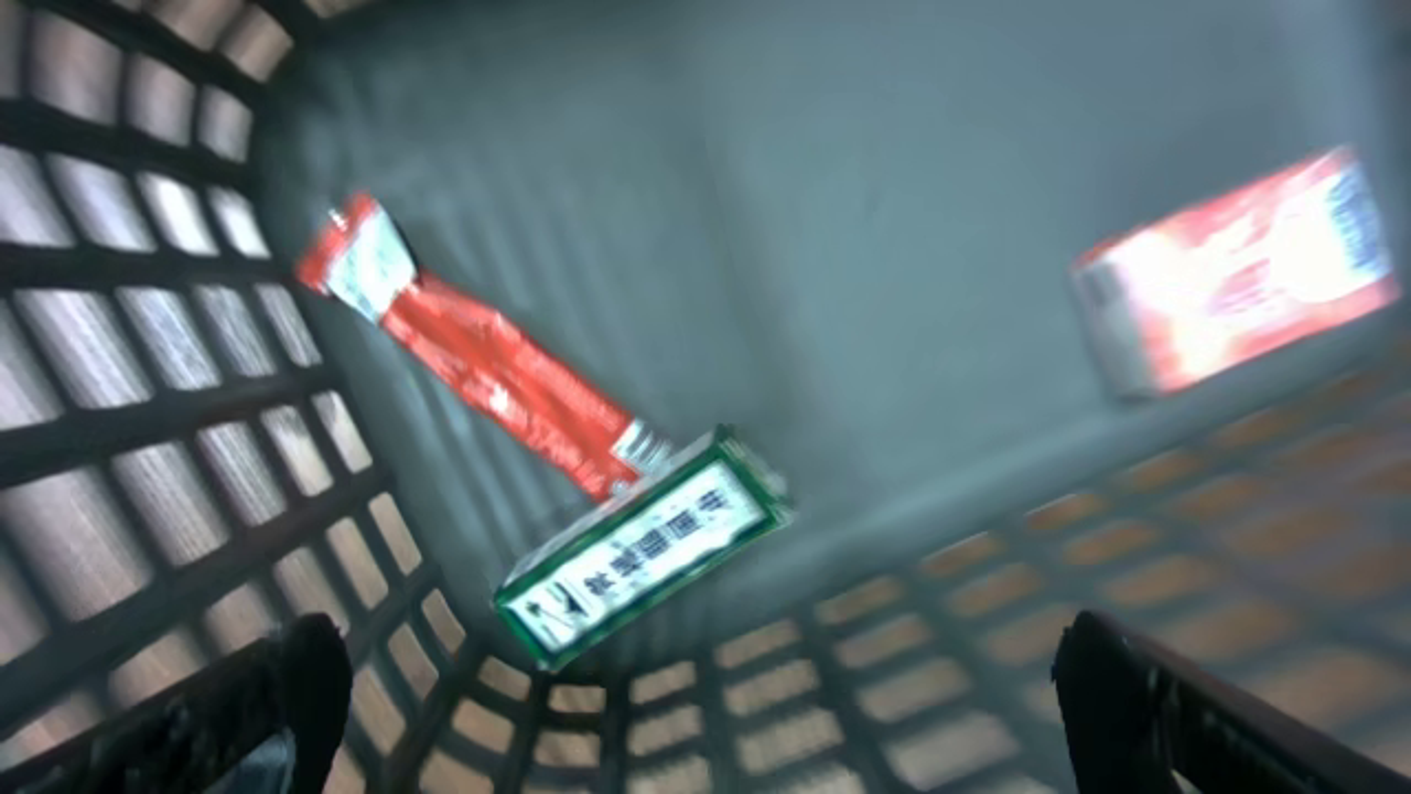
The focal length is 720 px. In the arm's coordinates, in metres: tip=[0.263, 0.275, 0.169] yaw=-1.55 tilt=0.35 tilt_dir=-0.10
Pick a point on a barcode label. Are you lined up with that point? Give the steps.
Barcode label: pixel (708, 510)
Where the gripper would land: (687, 466)
Gap right in the image ≈ 0.007 m
Gap up in the image ≈ -0.014 m
Image right, in the arm's axes = (cos(yaw), sin(yaw)) = (cos(-1.55), sin(-1.55)) = (0.021, -1.000)
Image up, in the arm's axes = (-sin(yaw), cos(yaw)) = (1.000, 0.021)
Move = gap right · image right + gap up · image up = 0.007 · (0.021, -1.000) + (-0.014) · (1.000, 0.021) = (-0.014, -0.007) m
Goal = tip + move = (0.263, 0.275) + (-0.014, -0.007) = (0.249, 0.268) m
Distance to move = √((-0.014)² + (-0.007)²) = 0.016 m
Lined up (within 0.02 m)? 0.016 < 0.02, so yes
